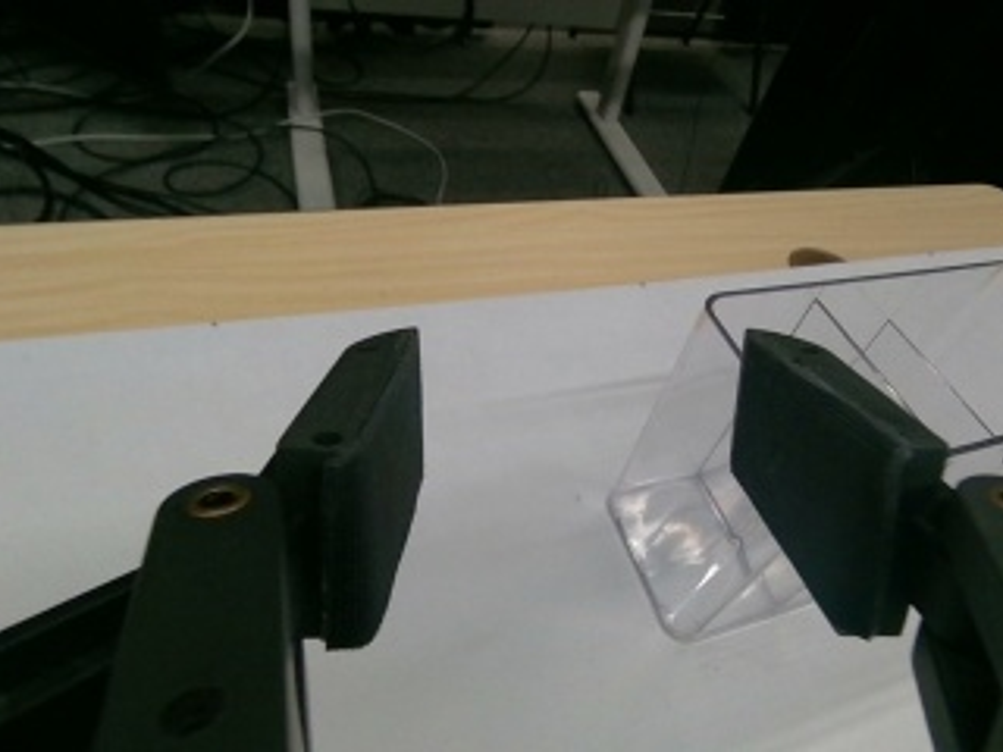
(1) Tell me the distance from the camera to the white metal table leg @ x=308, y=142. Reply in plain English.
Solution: Seen from the camera, the white metal table leg @ x=308, y=142 lies at a depth of 146.6 cm.
